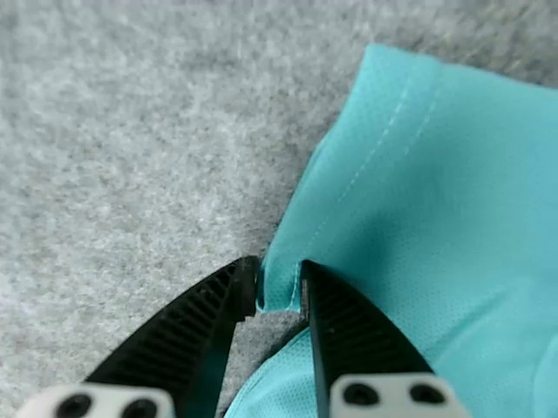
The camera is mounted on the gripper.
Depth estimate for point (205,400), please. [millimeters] 90 mm.
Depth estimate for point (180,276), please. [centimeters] 13.4 cm.
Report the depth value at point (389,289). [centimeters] 13.7 cm.
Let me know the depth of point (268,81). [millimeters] 99 mm.
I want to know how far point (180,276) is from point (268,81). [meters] 0.071 m.
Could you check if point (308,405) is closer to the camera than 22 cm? Yes.
